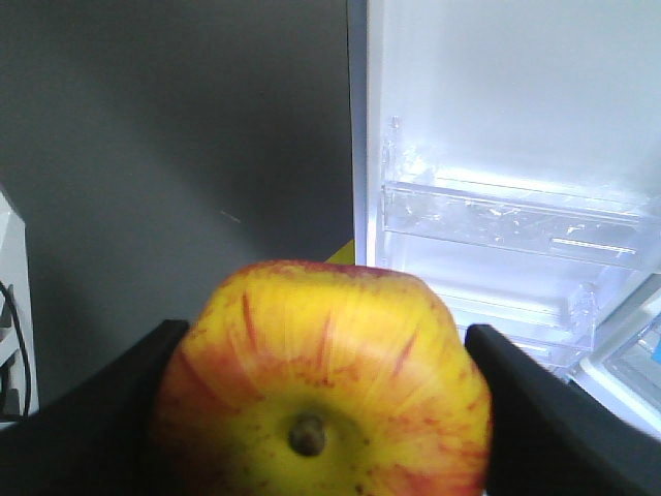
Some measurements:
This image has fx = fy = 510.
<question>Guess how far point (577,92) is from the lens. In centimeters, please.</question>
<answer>41.9 cm.</answer>
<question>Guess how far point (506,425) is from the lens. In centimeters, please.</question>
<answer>9.3 cm.</answer>
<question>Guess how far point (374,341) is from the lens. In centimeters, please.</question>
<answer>9.0 cm.</answer>
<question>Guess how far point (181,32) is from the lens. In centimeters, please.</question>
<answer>142.3 cm.</answer>
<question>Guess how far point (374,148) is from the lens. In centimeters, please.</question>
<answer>47.9 cm.</answer>
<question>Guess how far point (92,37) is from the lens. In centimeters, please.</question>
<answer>126.6 cm.</answer>
